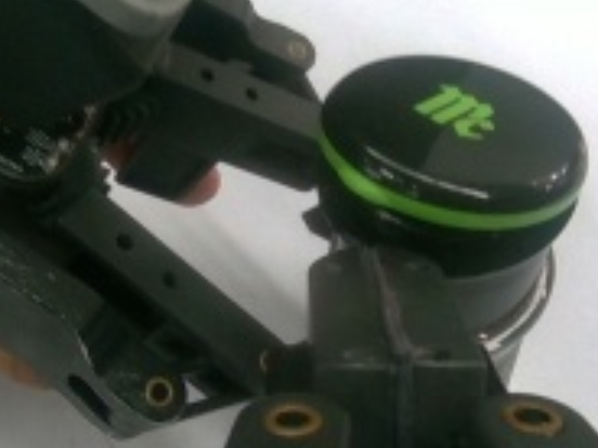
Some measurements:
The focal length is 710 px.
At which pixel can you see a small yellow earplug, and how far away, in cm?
This image doesn't seem to have a small yellow earplug in it.

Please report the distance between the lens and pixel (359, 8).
About 30.5 centimetres.

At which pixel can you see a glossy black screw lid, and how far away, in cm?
(453, 147), 10.3 centimetres

